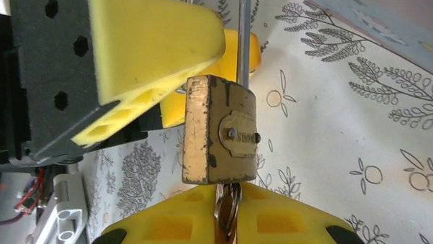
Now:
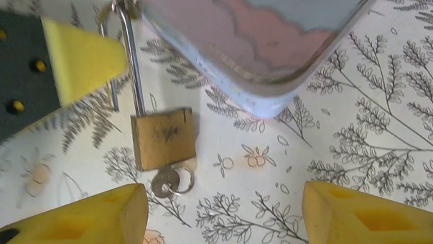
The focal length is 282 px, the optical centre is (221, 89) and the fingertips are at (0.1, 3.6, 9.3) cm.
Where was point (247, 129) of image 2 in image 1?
[414, 126]
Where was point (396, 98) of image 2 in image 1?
out of view
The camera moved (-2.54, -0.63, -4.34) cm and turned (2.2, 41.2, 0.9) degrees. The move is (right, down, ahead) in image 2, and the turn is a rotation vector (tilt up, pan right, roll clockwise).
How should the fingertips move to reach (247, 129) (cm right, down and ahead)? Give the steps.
Same point in image 1: (414, 126)
Lens distortion: small
Corrected for the turn = (414, 126) rotated by (-2.2, -41.2, -0.9) degrees = (188, 129)
Disparity in x = 188 - 247 = -59 px
Pixels from centre = 188 - 221 = -33 px
Depth = (focal length * move right - pixels from centre * move ahead) / disparity = (282 * (-2.54) - (-33) * (-4.34)) / (-59) = (-716.28 - 143.22) / (-59) = -859.5 / (-59) = 14.6 cm
Right of the camera = (x - centre x) * depth / focal length = (247 - 221) * 14.6 / 282 = 1.3 cm
Down from the camera = (y - centre y) * depth / focal length = (129 - 89) * 14.6 / 282 = 2.1 cm
From the fingertips = (right, down, depth) - fingertips = (1.3, 2.1, 14.6) - (0.1, 3.6, 9.3) = (1.2, -1.5, 5.3) cm
Between the fingers? no
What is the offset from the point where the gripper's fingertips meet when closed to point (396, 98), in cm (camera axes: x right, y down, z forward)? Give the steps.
Same point in image 1: out of view, so can't triangulate
Estimated depth ~ 14.4 cm
Right of the camera ~ 9.1 cm
Down from the camera ~ 0.5 cm
From the fingertips = (right, down, depth) - fingertips = (9.1, 0.5, 14.4) - (0.1, 3.6, 9.3) = (9.0, -3.1, 5.1) cm
Between the fingers? no
